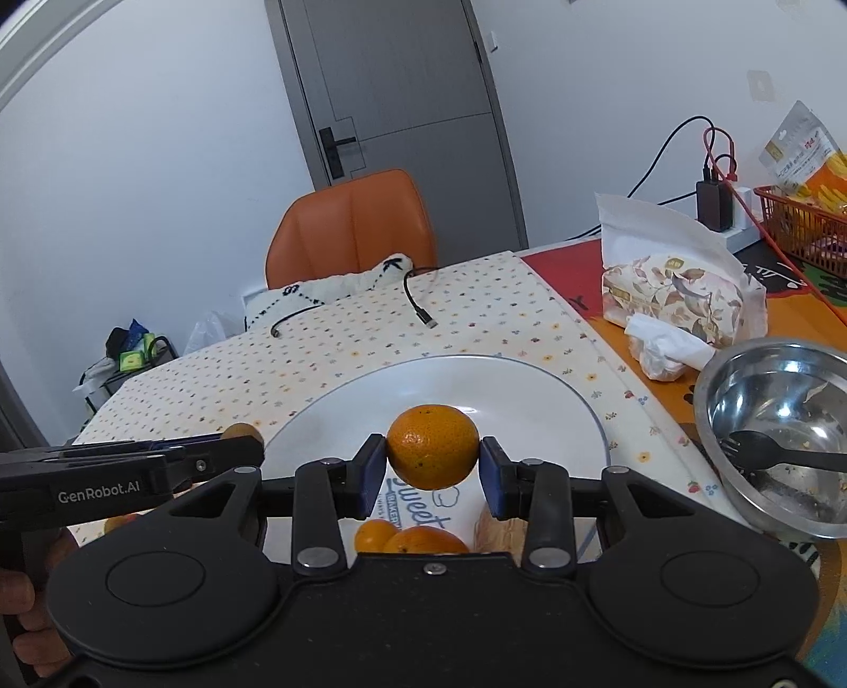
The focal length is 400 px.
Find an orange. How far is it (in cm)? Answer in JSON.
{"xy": [433, 443], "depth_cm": 12.4}
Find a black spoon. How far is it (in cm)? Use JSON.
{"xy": [751, 450], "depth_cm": 16.5}
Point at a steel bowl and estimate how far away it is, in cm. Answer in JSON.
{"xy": [757, 378], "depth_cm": 17.4}
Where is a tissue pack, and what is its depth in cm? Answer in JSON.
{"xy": [672, 290], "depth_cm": 26.1}
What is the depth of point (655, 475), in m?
0.18
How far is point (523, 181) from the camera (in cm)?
159.5
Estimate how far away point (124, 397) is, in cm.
48.3
